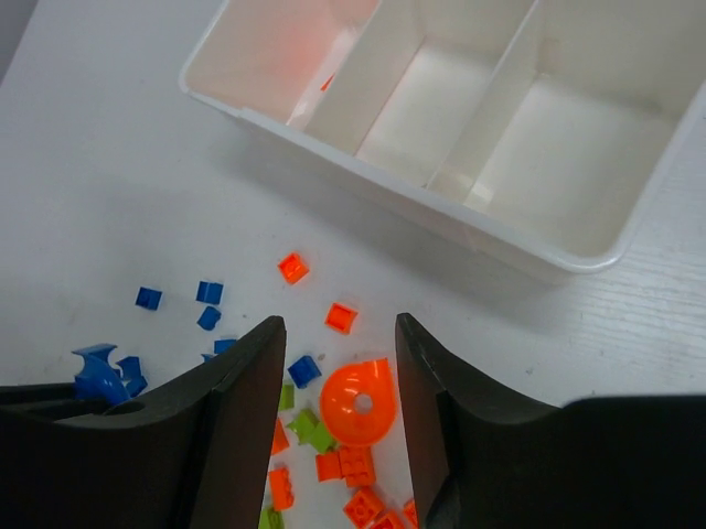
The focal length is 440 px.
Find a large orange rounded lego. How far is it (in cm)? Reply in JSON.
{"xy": [359, 408], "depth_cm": 26.6}
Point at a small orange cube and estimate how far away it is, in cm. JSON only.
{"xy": [342, 316], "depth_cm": 28.3}
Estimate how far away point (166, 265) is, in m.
0.36
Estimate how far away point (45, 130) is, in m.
0.47
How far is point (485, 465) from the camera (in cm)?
5.1
